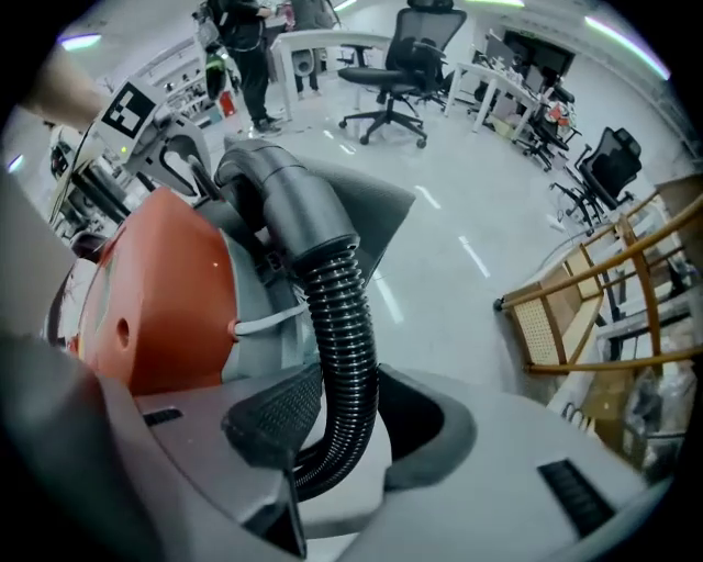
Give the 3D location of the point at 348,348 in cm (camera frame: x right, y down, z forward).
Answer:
(-0.1, 4.0, 10.0)

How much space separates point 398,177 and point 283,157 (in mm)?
821

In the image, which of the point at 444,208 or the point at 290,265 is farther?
the point at 444,208

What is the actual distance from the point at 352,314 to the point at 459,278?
567 mm

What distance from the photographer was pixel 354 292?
3.99 inches

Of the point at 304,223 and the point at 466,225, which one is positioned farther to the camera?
the point at 466,225

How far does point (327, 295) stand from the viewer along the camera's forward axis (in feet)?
0.329

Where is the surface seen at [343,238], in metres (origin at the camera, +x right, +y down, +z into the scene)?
(-0.005, -0.028, 0.101)

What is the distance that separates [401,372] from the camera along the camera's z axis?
9.2 centimetres

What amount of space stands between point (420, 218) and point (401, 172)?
346mm

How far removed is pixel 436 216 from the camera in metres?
0.631

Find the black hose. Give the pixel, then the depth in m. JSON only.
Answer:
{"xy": [343, 330], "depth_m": 0.100}

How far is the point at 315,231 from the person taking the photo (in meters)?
0.099

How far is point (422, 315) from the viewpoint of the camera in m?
0.477

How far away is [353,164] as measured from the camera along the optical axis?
31.36 inches

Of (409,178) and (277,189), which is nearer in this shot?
(277,189)

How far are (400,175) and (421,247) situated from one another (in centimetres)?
46.5

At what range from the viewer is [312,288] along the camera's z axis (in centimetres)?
10.2
